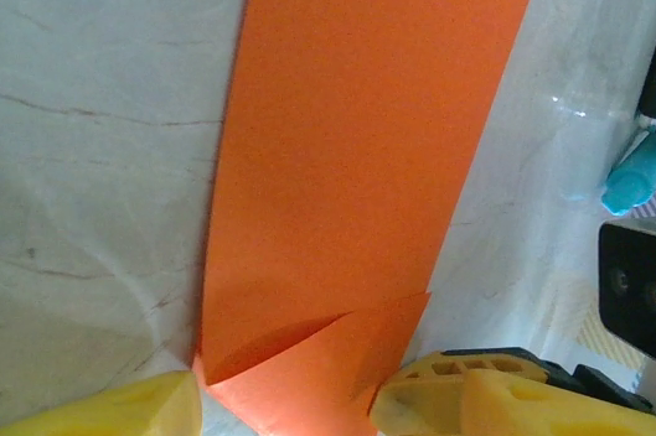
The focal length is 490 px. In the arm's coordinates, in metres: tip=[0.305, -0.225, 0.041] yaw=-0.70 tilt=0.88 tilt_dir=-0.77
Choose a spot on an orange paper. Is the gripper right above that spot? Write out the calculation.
Orange paper: pixel (383, 17)
Spot straight below the gripper: (249, 343)
Gap right in the image ≈ 0.043 m
Gap up in the image ≈ 0.062 m
Image right, in the arm's axes = (cos(yaw), sin(yaw)) = (cos(-0.70), sin(-0.70)) = (0.765, -0.644)
Image up, in the arm's axes = (-sin(yaw), cos(yaw)) = (0.644, 0.765)
Move = gap right × image right + gap up × image up = 0.043 × (0.765, -0.644) + 0.062 × (0.644, 0.765) = (0.073, 0.020) m
Target = tip + move = (0.305, -0.225) + (0.073, 0.020) = (0.378, -0.205) m
Length of the move = √(0.073² + 0.020²) = 0.076 m
Lined up (within 0.02 m)? 0.076 ≥ 0.02, so no
